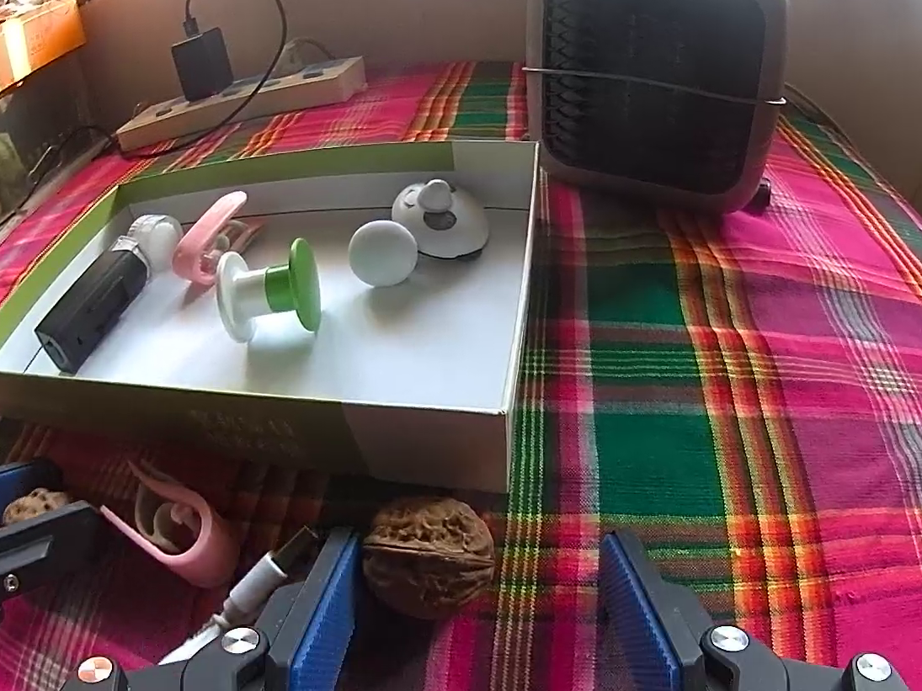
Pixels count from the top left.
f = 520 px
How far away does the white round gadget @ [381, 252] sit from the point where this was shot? roughly 18.1 cm
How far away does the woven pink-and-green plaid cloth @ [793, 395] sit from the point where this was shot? roughly 15.3 cm
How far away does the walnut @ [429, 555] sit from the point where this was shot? roughly 10.5 cm
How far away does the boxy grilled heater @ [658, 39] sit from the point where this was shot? roughly 16.2 cm
